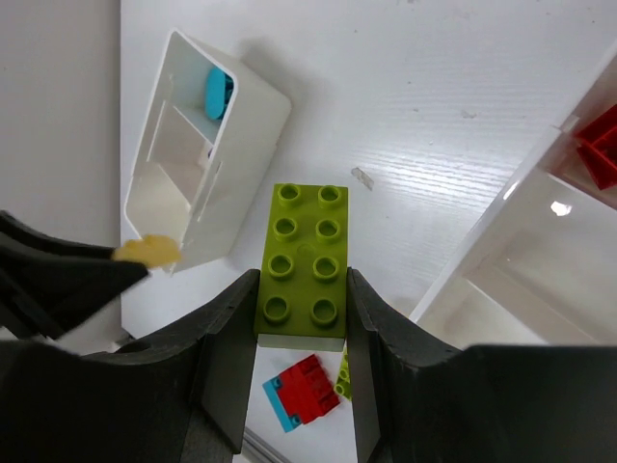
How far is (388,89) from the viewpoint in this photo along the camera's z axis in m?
0.358

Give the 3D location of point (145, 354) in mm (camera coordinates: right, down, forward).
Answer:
(-31, 22, 67)

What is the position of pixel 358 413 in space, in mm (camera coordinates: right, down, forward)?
(10, 45, 92)

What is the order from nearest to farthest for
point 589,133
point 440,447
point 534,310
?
point 440,447 → point 589,133 → point 534,310

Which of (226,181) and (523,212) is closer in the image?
(523,212)

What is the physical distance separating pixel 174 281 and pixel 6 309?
0.357 meters

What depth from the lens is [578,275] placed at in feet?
0.895

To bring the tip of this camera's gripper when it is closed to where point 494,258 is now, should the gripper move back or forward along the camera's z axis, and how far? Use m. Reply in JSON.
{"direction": "forward", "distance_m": 0.151}

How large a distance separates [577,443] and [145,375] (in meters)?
0.049

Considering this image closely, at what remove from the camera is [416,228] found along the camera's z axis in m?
0.354

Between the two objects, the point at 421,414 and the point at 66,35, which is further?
the point at 66,35

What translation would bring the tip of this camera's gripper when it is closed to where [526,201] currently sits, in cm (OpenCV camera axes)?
(14.6, -3.8, 10.2)

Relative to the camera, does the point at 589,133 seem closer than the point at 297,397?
Yes

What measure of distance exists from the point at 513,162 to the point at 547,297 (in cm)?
10.8

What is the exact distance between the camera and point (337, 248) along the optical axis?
14.3 cm

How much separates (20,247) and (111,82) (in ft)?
1.718

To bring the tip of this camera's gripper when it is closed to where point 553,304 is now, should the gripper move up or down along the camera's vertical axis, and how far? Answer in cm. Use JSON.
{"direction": "down", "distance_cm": 3.8}

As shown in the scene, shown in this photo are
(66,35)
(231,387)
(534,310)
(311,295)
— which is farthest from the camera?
(66,35)

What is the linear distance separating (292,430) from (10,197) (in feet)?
1.925

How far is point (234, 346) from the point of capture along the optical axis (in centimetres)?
10.0

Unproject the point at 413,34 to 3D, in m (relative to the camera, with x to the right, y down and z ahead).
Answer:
(0.086, -0.175, 0.338)

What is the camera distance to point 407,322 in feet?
0.298

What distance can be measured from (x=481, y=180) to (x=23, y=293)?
372 mm

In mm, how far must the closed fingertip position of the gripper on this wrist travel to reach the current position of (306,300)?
19

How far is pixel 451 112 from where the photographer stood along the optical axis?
0.323 metres

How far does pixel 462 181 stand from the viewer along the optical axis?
0.324 meters

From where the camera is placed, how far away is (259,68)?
46.4 cm
